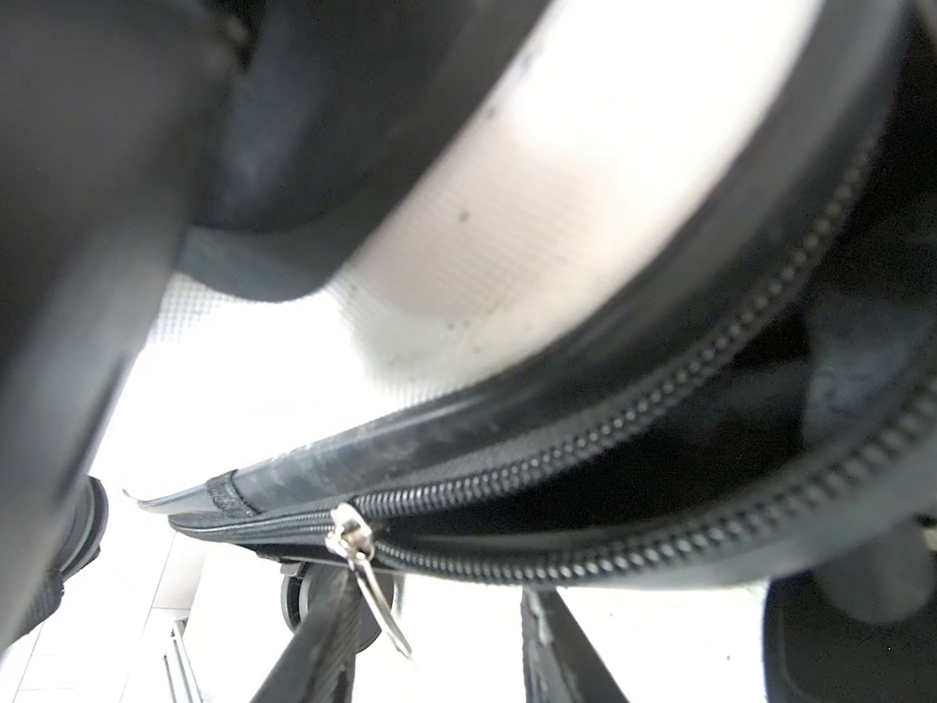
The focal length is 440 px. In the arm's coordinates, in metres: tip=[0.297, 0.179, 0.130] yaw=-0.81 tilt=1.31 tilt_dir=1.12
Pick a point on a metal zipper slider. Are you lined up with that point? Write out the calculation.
Metal zipper slider: pixel (348, 540)
Going straight down, the gripper lands at: (693, 633)
Error right in the image ~ -0.007 m
Error up in the image ~ 0.009 m
Image right, in the arm's axes = (cos(yaw), sin(yaw)) = (cos(-0.81), sin(-0.81)) = (0.689, -0.724)
Image up, in the arm's axes = (-sin(yaw), cos(yaw)) = (0.724, 0.689)
Move = error right * image right + error up * image up = -0.007 * (0.689, -0.724) + 0.009 * (0.724, 0.689) = (0.002, 0.011) m
Target = tip + move = (0.297, 0.179) + (0.002, 0.011) = (0.299, 0.190) m
Length of the move = sqrt(0.002**2 + 0.011**2) = 0.011 m
Lined up (within 0.02 m)? 0.011 < 0.02, so yes
